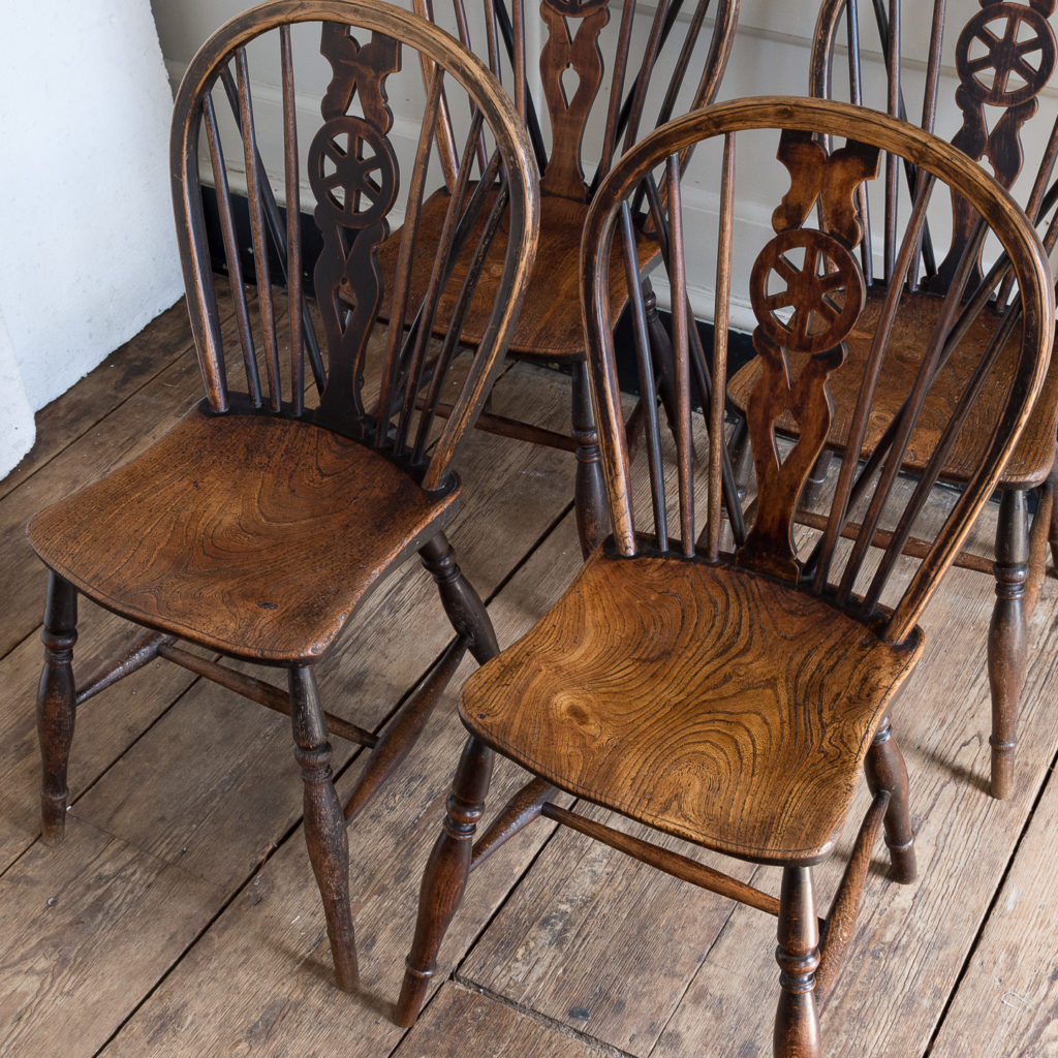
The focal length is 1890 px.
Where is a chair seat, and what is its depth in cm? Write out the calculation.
Pixel: (695, 702)
Endpoints: (479, 670), (873, 730)
Size in the image = sqrt((873 - 479)^2 + (730 - 670)^2) = 399 px
Real size ≈ 35.3 cm
Distance from the camera = focal length * real size / size in the image = 1890 * 35.3 / 399 = 167.2 cm
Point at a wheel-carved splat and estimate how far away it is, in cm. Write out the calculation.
Pixel: (801, 324)
Endpoints: (766, 572), (827, 153)
Size in the image = sqrt((827 - 766)^2 + (572 - 153)^2) = 423 px
Real size ≈ 37.9 cm
Distance from the camera = focal length * real size / size in the image = 1890 * 37.9 / 423 = 169.3 cm
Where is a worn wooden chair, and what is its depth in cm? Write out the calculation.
Pixel: (782, 609)
Endpoints: (404, 1023), (871, 113)
Size in the image = sqrt((871 - 404)^2 + (1023 - 113)^2) = 1023 px
Real size ≈ 92.4 cm
Distance from the camera = focal length * real size / size in the image = 1890 * 92.4 / 1023 = 170.7 cm
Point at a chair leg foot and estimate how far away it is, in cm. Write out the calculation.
Pixel: (324, 823)
Endpoints: (300, 667), (350, 988)
Size in the image = sqrt((350 - 300)^2 + (988 - 667)^2) = 325 px
Real size ≈ 31.3 cm
Distance from the camera = focal length * real size / size in the image = 1890 * 31.3 / 325 = 182.0 cm
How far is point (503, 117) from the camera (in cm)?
172.3
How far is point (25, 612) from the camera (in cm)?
234.6
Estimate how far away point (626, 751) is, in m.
1.629
